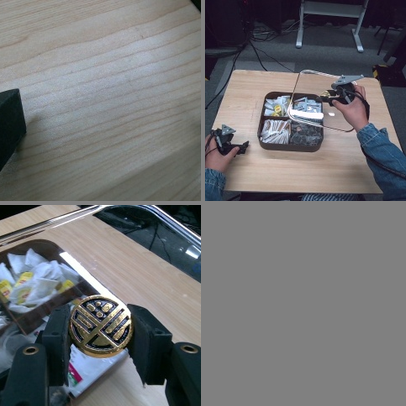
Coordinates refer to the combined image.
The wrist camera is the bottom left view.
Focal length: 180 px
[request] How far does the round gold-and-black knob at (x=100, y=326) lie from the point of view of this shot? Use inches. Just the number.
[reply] 3.6
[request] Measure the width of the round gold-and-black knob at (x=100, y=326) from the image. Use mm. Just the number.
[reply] 32
